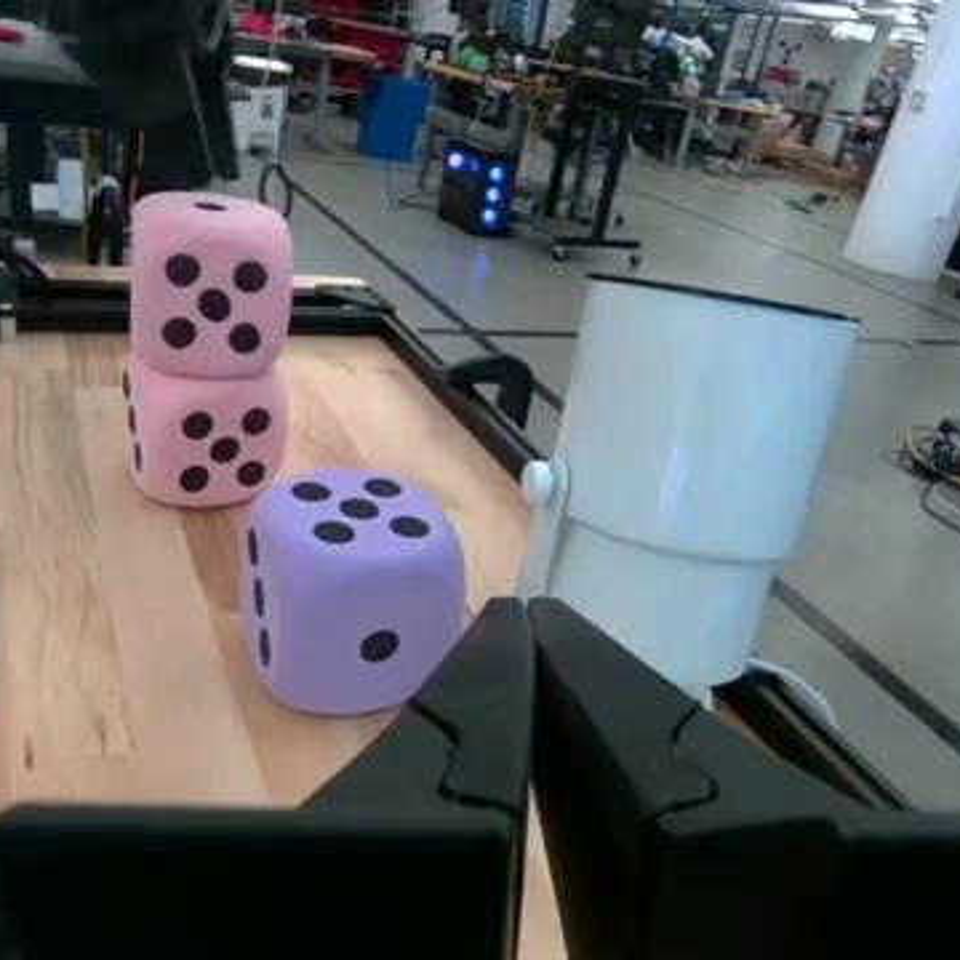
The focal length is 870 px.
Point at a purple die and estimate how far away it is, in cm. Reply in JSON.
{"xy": [350, 550], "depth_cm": 33.9}
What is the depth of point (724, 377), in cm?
30.4
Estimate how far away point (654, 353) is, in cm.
31.2
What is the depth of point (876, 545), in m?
2.445
